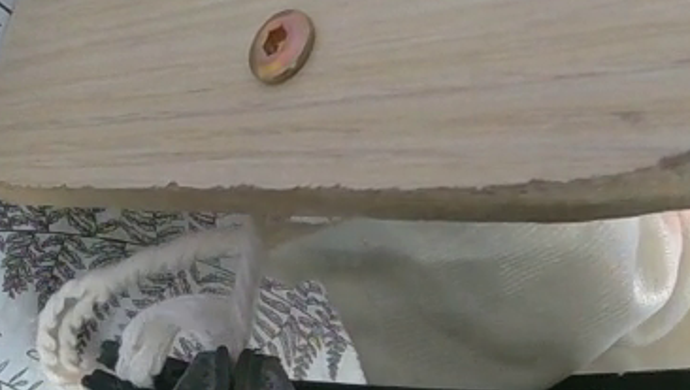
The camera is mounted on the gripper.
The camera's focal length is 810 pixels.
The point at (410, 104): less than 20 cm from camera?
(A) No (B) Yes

B

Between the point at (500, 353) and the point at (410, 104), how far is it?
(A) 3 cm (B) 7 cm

B

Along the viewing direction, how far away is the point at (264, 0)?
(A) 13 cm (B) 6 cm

A

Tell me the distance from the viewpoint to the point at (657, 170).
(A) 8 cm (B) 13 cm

A

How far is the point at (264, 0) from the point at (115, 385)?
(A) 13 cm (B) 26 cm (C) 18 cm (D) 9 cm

D

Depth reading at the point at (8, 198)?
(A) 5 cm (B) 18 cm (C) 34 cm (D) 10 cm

B

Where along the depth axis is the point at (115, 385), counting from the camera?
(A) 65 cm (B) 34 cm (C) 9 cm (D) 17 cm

D

